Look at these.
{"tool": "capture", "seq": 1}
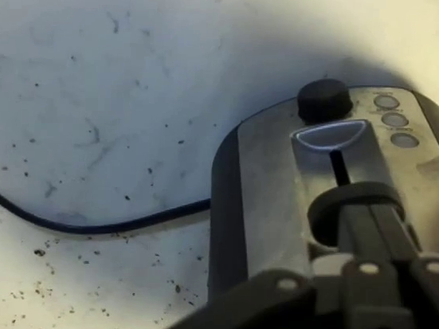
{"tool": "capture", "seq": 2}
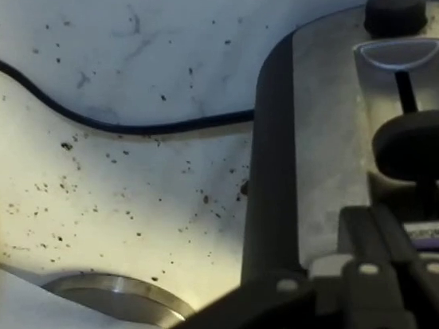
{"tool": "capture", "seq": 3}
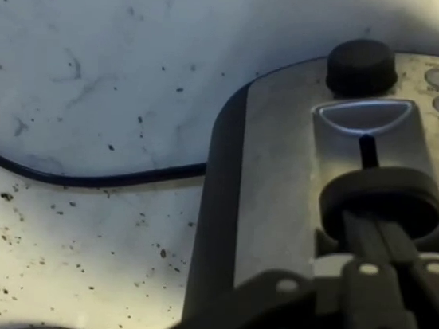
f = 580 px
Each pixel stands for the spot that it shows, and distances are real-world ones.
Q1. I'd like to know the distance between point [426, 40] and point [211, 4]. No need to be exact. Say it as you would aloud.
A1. ten centimetres

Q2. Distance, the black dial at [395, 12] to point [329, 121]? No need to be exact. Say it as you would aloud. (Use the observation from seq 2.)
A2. seven centimetres

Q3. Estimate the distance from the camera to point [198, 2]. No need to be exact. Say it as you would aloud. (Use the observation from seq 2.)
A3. thirty-three centimetres

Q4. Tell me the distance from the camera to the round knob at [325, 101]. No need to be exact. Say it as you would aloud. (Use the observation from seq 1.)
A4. thirty centimetres

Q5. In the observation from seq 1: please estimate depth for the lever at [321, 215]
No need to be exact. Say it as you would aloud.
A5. twenty-two centimetres

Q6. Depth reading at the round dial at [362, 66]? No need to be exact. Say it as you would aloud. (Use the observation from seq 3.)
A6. twenty-three centimetres

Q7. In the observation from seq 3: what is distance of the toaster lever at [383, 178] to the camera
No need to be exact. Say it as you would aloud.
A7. eighteen centimetres

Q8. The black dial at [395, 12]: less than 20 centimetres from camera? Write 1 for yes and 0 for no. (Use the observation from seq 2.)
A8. 0

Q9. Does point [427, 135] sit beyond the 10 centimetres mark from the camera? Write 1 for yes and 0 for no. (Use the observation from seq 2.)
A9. 1

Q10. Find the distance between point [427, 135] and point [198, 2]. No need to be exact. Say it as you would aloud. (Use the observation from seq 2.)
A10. eighteen centimetres

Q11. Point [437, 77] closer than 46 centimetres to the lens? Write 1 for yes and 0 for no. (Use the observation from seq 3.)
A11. 1

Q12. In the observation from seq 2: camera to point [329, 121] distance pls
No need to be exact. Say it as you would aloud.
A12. twenty-four centimetres

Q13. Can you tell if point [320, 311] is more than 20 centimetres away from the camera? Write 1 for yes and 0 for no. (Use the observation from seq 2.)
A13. 0

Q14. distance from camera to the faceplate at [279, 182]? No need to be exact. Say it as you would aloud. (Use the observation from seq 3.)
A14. twenty-one centimetres

